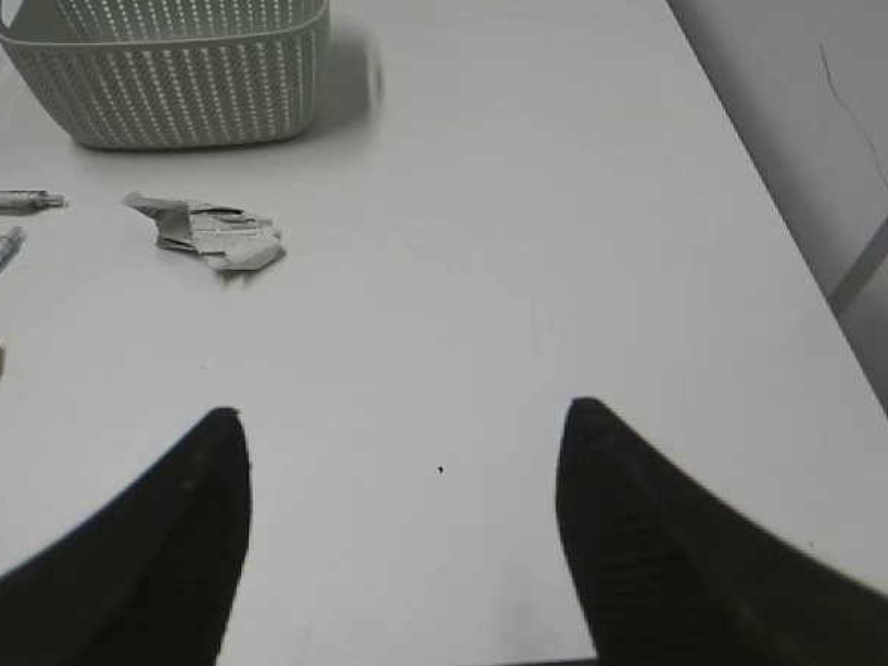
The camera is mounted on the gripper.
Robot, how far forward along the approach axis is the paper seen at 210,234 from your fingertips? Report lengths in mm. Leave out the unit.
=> 328
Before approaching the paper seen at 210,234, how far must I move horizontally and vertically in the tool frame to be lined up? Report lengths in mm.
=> 114 left / 73 down
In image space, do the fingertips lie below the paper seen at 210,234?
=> yes
